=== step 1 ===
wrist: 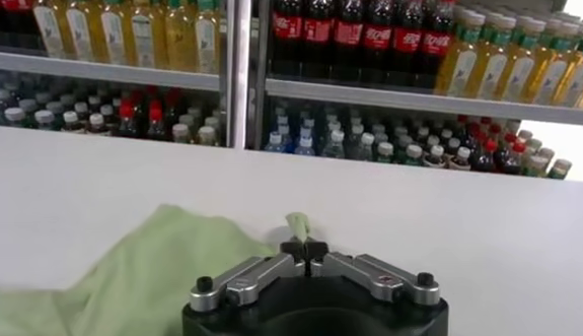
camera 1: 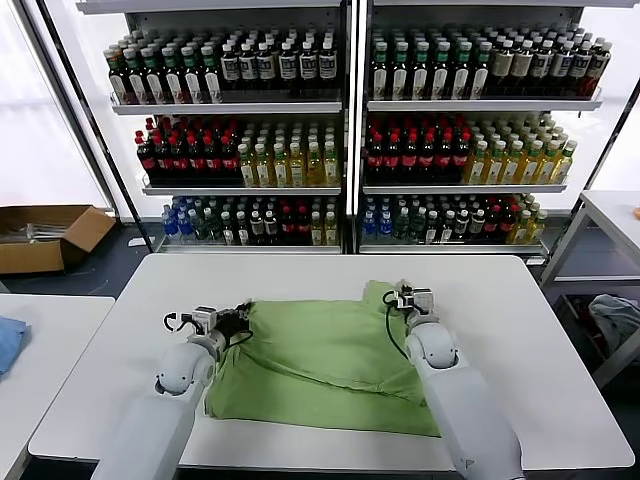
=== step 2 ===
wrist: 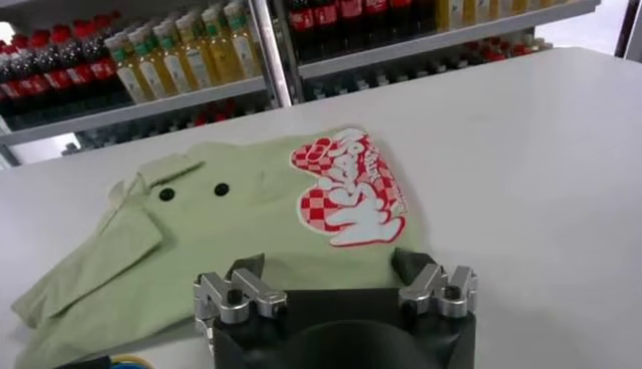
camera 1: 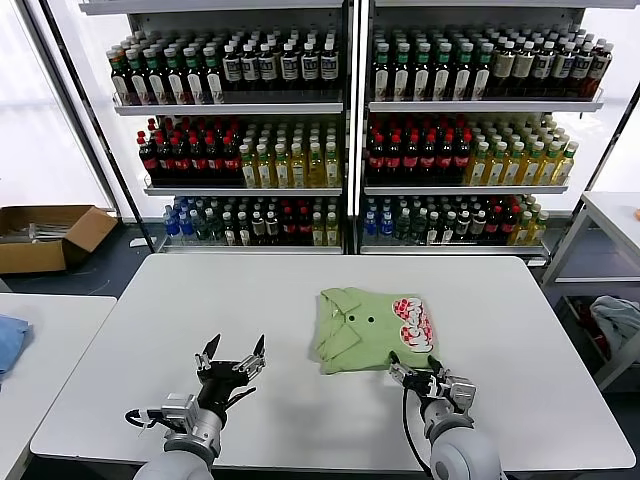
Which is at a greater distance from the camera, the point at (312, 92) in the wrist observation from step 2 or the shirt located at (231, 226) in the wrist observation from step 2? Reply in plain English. The point at (312, 92) in the wrist observation from step 2 is farther.
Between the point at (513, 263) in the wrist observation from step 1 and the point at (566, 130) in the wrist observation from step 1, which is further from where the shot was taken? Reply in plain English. The point at (566, 130) in the wrist observation from step 1 is the farther one.
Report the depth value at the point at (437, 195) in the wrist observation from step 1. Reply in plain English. Approximately 29.8 cm.
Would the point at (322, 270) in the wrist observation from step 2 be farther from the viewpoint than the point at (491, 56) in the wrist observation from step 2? No
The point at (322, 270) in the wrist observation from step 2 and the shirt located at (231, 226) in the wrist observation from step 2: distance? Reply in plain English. approx 8.6 cm
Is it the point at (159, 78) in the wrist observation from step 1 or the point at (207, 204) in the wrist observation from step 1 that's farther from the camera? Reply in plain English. The point at (159, 78) in the wrist observation from step 1 is further.
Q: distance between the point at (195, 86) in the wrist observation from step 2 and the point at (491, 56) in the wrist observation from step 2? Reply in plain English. Estimated: 95.6 cm.
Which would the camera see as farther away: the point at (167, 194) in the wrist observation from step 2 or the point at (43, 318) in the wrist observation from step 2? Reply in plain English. Farther: the point at (167, 194) in the wrist observation from step 2
